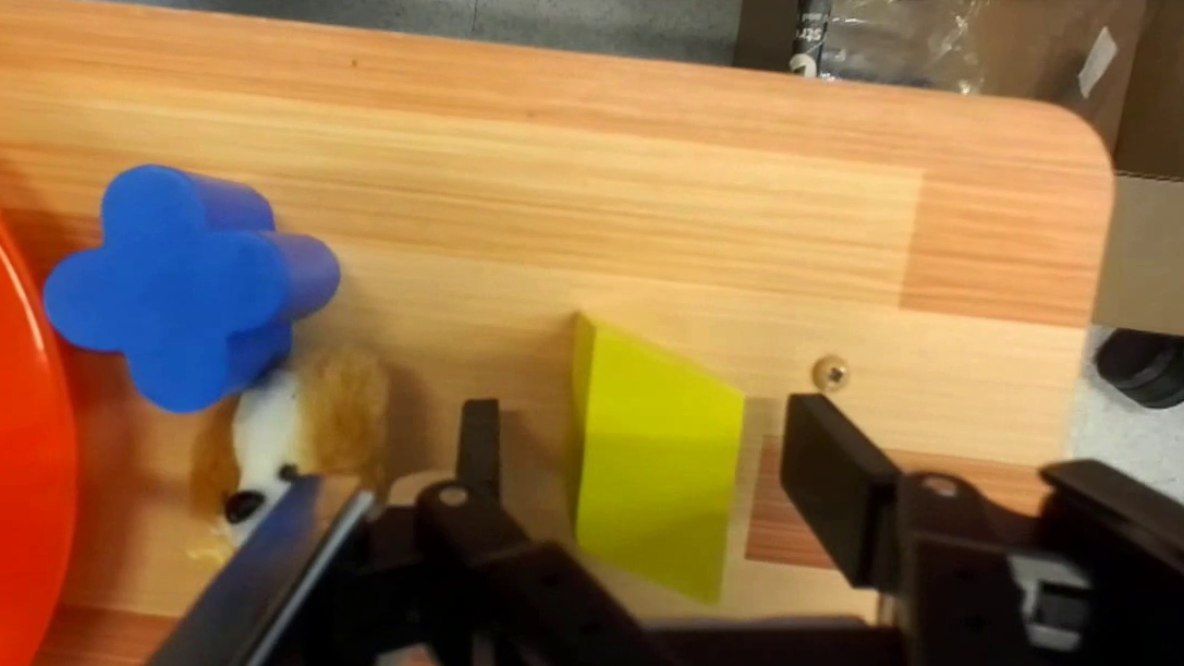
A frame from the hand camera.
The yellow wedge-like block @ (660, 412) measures 1.1 inches across.
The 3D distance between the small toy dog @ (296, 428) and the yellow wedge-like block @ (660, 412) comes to 2.7 inches.
